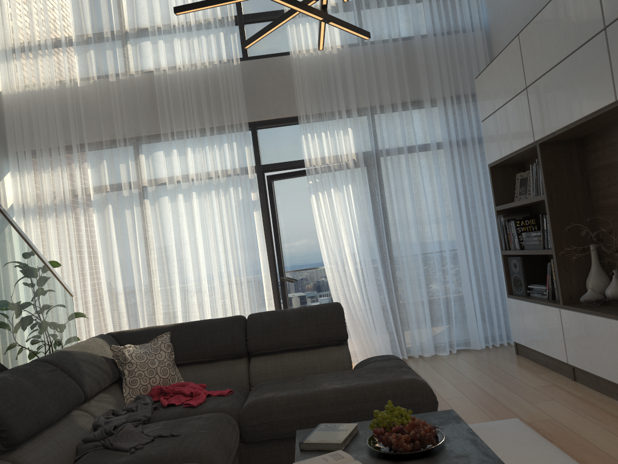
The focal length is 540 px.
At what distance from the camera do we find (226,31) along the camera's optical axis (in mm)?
5142

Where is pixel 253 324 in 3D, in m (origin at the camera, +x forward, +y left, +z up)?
(3.48, 0.36, -0.60)

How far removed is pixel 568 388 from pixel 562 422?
67 centimetres

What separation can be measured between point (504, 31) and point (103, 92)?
12.4 ft

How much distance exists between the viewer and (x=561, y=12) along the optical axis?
3217 millimetres

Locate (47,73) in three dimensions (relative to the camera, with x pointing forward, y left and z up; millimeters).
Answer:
(5124, 2505, 1517)

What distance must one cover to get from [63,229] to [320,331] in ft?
9.75

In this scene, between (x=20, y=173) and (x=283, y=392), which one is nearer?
(x=283, y=392)

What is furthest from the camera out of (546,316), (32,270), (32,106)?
(32,106)

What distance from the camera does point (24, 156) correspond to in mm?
5117

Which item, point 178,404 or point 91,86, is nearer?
point 178,404

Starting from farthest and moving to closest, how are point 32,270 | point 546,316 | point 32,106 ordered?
point 32,106 → point 546,316 → point 32,270

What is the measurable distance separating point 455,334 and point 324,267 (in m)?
1.44

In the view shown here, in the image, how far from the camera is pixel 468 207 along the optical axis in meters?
5.11

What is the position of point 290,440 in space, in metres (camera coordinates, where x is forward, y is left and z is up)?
(2.66, 0.09, -1.03)

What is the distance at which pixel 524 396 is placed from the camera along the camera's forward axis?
3515mm

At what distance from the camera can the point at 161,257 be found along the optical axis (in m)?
5.04

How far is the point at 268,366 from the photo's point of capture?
3.33 m

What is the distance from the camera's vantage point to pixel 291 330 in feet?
11.2

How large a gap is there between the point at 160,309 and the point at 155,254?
1.70ft

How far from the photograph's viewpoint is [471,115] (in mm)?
5144

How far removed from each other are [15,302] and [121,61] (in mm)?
3023

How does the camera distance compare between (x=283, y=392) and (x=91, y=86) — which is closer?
(x=283, y=392)
